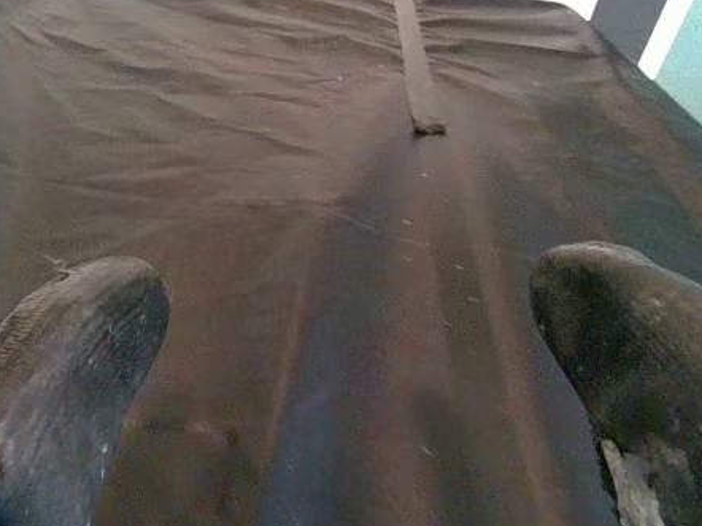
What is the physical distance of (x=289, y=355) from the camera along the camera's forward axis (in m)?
0.19

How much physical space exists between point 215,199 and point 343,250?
53 mm

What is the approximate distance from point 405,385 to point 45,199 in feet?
0.46

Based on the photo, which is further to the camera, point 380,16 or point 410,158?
point 380,16

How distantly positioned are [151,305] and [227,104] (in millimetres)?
221

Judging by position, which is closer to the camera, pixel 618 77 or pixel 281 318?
pixel 281 318

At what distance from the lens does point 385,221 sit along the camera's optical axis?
246 mm

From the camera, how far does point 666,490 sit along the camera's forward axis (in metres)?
0.07

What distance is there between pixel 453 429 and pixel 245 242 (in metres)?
0.09

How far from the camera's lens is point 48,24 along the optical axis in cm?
32.5

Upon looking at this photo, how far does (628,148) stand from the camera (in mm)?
318

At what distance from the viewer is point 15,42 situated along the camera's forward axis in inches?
11.80

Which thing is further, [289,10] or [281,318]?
[289,10]

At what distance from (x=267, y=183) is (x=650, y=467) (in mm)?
194

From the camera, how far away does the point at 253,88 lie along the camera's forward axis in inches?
12.28

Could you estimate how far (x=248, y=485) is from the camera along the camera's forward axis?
0.516ft

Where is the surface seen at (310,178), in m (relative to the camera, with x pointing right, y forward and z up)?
(-0.017, 0.259, 0.034)

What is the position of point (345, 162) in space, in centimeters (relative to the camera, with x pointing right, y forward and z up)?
(-0.3, 27.3, 4.3)

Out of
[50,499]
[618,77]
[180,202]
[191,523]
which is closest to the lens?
[50,499]

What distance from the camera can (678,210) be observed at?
0.28m

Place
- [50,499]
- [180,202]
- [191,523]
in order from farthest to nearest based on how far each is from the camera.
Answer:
[180,202] → [191,523] → [50,499]

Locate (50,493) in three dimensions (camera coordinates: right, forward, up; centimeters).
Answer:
(-3.1, 6.5, -2.3)

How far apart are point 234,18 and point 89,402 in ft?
1.12
